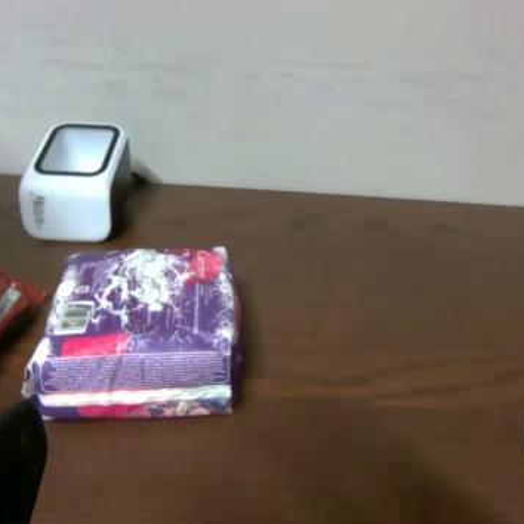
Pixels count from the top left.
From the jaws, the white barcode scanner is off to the left as seen in the photo.
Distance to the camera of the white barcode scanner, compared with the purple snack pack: farther.
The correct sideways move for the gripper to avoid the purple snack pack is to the right.
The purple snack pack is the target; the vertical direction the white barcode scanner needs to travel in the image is down.
